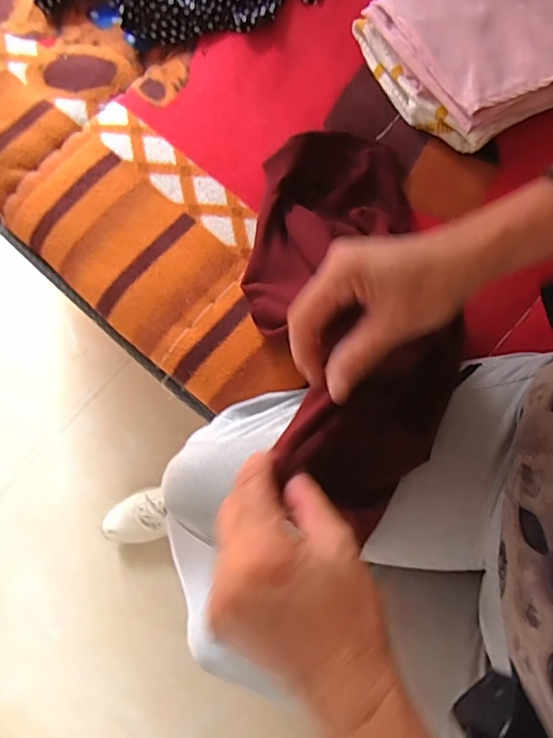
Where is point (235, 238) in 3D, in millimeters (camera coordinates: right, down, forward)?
(-39, -132, 498)

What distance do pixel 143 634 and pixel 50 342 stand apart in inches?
20.77

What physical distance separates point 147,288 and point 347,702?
1.237 feet

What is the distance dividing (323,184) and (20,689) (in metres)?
0.93

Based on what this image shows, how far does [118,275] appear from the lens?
50.4cm

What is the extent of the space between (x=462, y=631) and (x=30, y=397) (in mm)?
839

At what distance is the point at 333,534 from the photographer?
0.26m

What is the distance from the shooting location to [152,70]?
0.53 meters

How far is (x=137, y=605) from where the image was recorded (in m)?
0.95

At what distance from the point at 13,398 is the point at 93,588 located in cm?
35.9

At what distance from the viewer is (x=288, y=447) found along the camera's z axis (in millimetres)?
296

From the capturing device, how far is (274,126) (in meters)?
0.51

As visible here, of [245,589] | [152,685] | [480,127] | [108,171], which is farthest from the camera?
[152,685]

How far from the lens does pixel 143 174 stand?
1.667 feet

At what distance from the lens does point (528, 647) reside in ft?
1.02

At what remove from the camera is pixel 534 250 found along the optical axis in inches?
10.37

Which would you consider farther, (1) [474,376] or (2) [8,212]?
(2) [8,212]

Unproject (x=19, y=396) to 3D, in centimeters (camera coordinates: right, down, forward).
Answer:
(-45.8, 4.1, 98.9)

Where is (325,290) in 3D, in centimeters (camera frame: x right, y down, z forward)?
(2.8, -4.4, 27.5)

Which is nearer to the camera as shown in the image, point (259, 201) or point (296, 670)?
point (296, 670)

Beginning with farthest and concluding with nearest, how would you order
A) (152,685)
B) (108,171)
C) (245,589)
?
1. (152,685)
2. (108,171)
3. (245,589)

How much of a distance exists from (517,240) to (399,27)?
33.0 centimetres

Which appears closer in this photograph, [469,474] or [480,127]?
[469,474]
